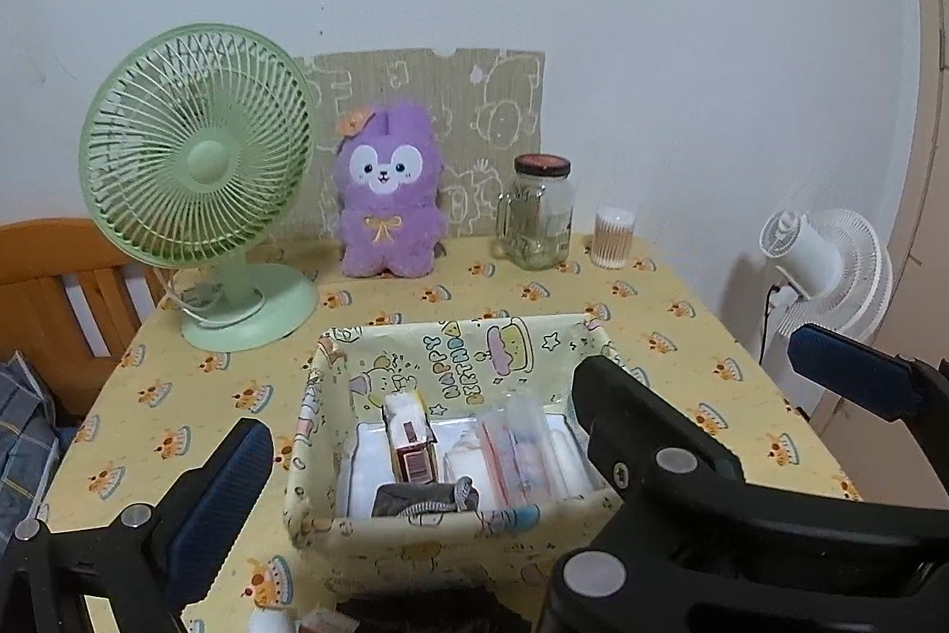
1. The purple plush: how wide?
0.126 metres
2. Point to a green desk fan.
(203, 184)
